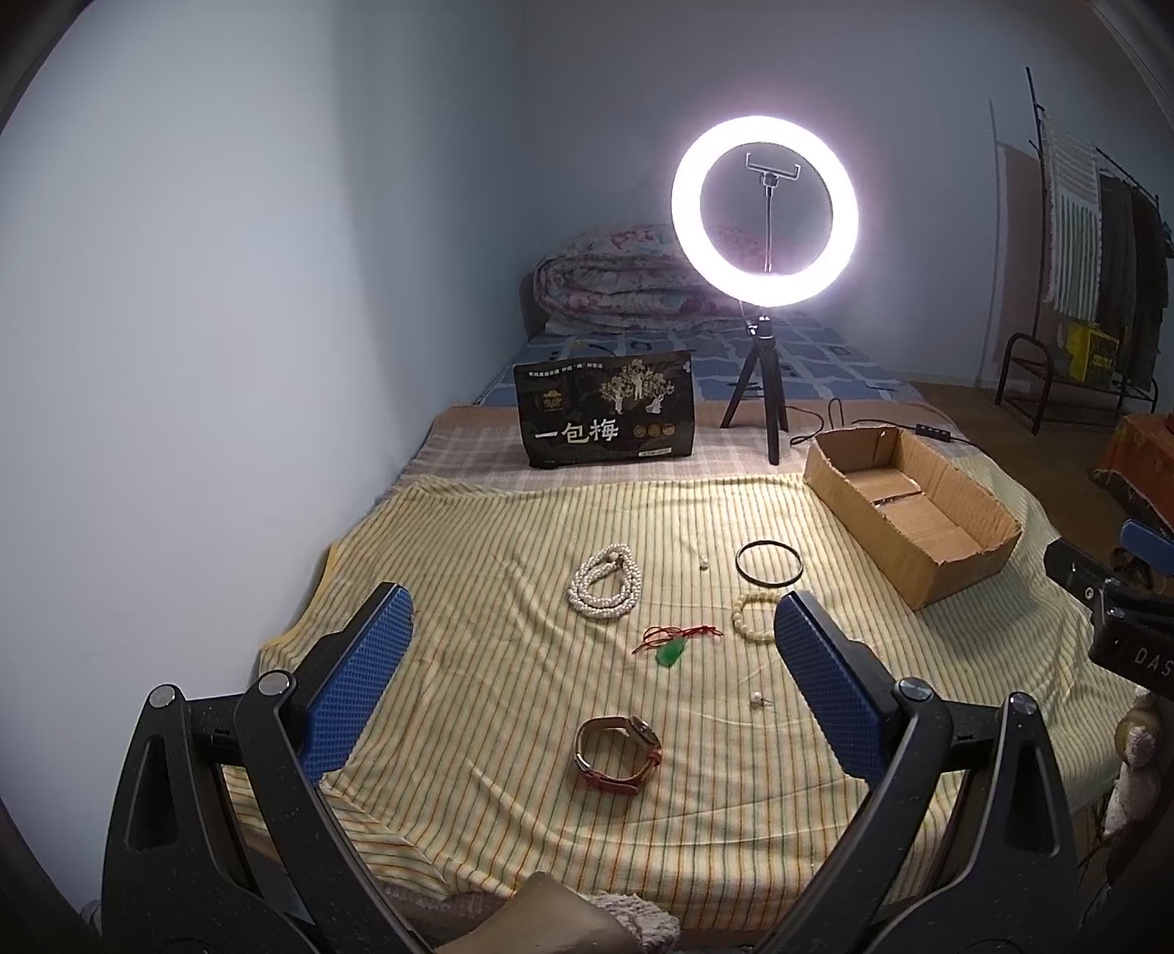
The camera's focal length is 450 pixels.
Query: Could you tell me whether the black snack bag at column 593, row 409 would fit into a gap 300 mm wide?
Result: yes
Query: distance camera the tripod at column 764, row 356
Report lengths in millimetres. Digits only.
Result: 586
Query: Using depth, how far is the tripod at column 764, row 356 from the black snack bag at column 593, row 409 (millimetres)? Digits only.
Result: 251
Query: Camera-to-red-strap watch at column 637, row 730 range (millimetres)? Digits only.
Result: 273
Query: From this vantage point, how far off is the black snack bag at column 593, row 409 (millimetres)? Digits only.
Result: 600
